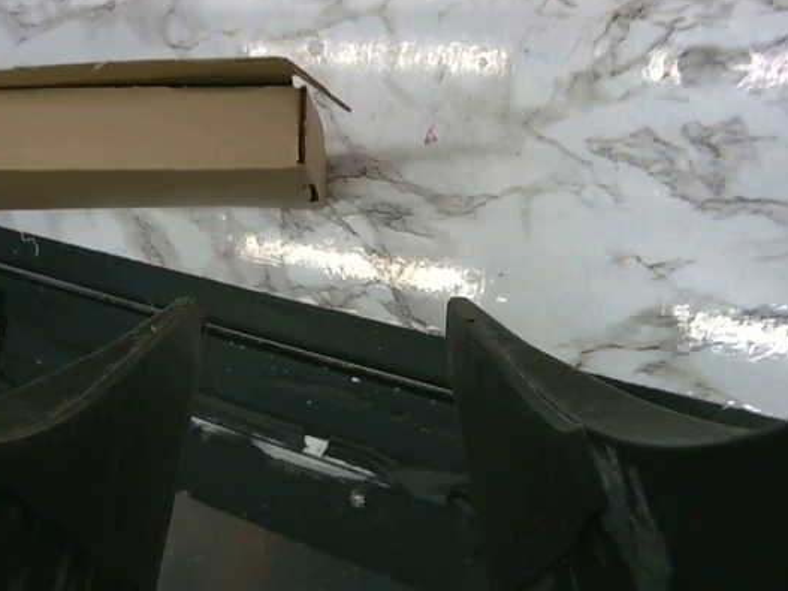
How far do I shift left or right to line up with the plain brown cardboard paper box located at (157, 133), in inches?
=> 2.5 in left
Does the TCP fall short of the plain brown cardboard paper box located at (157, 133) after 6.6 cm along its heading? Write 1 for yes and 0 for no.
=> 1
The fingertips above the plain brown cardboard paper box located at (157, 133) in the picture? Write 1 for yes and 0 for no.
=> 0
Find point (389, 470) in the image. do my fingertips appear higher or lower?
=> higher
